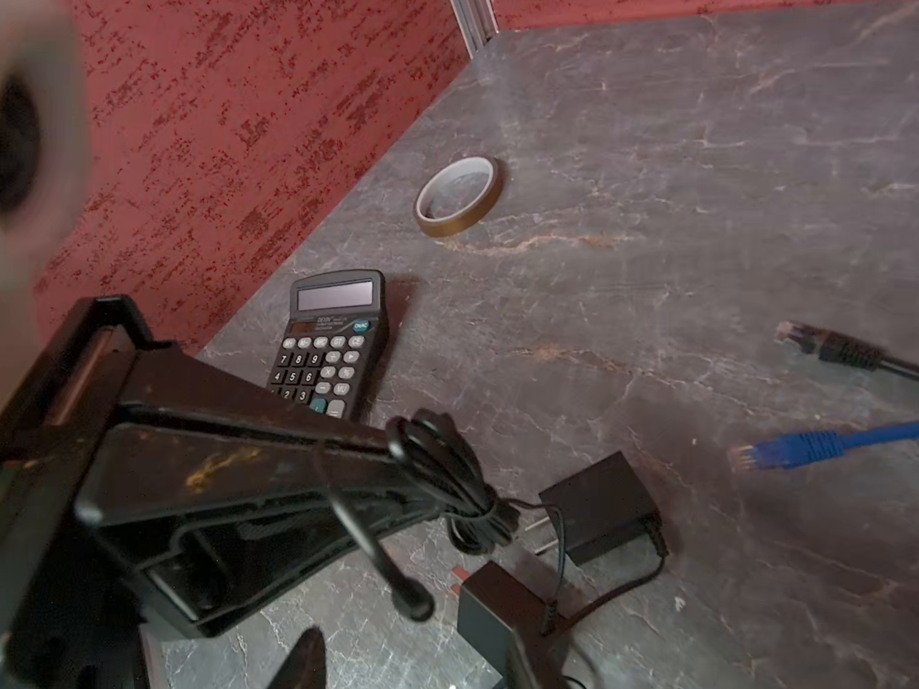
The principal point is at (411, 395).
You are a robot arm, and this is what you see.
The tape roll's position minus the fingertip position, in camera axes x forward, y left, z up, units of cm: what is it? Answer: 36.3, -5.3, 23.4
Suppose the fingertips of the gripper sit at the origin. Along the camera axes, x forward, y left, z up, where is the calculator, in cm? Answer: 31.5, 6.6, 9.2
